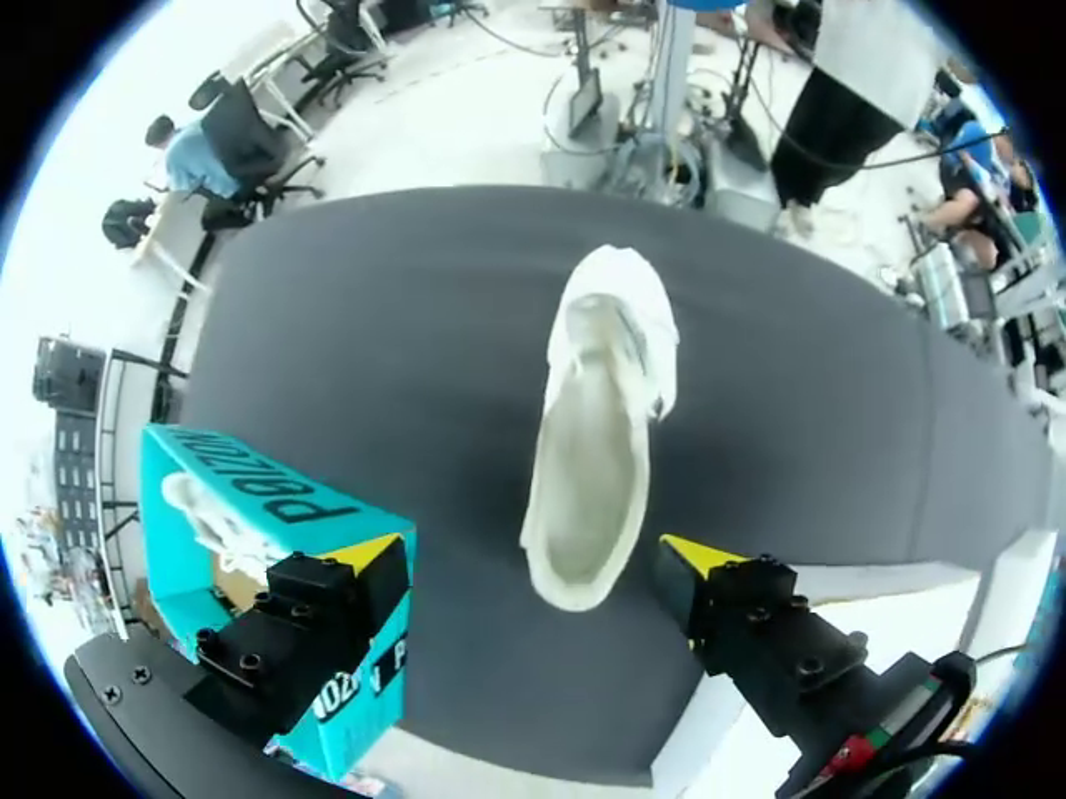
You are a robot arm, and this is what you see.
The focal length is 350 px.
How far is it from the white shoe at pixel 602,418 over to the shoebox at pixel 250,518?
26.0 centimetres
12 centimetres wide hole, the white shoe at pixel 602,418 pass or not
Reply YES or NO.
YES
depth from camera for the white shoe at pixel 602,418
21.1 centimetres
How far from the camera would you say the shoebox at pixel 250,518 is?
18.5 centimetres
